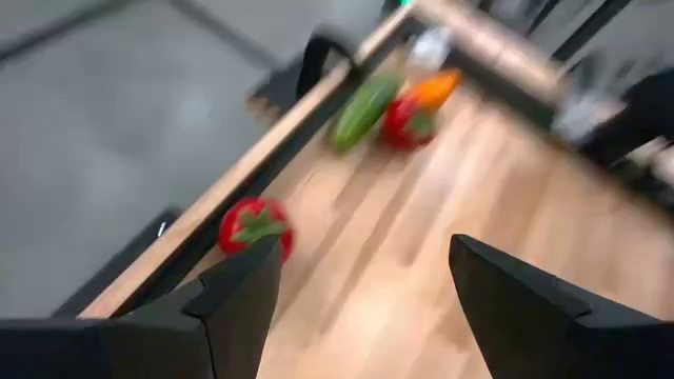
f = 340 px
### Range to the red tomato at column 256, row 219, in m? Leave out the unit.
0.291

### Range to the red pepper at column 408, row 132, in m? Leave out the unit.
0.405

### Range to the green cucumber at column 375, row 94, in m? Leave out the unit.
0.432

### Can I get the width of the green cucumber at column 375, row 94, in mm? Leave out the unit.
41

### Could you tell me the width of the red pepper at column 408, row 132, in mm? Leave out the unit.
64

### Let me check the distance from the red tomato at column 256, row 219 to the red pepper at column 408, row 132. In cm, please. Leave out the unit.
21.3

